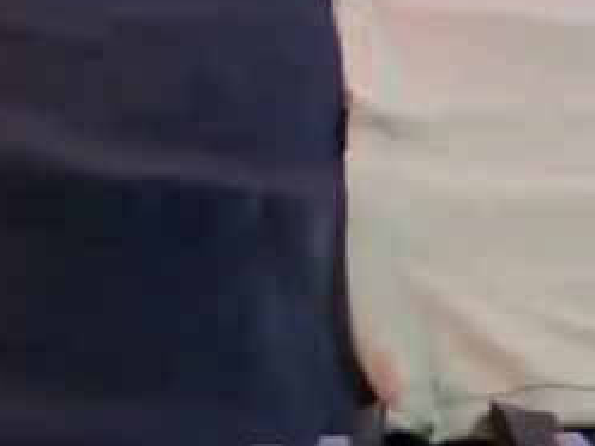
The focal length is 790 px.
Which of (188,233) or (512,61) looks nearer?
(188,233)

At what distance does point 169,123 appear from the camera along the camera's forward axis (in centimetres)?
34.5

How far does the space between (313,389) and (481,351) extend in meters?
0.058

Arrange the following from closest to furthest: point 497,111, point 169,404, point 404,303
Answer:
point 169,404 → point 404,303 → point 497,111

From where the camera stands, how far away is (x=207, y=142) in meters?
0.337

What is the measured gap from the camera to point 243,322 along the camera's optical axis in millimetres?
258

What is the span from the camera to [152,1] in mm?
433

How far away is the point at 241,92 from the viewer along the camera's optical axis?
37.1cm

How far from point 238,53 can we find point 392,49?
0.263 ft

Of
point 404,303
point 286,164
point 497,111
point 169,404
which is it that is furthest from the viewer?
point 497,111

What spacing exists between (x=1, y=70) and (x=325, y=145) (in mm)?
143

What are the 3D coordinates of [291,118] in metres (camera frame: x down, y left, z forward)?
(-0.046, 0.002, 0.357)

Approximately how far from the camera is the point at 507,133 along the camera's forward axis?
0.362 metres

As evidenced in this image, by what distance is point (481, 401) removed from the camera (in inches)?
9.45

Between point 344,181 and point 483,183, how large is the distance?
0.059 meters

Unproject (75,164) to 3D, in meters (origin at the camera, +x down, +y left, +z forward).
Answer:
(-0.022, 0.083, 0.315)

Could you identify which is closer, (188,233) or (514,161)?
(188,233)

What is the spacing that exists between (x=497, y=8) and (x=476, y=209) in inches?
8.37

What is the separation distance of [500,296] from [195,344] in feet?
0.351

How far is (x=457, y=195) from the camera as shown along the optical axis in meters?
0.319

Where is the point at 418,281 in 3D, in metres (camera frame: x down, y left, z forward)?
(0.021, -0.044, 0.278)

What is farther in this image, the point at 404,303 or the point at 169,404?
the point at 404,303

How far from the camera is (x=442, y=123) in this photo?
0.363 metres
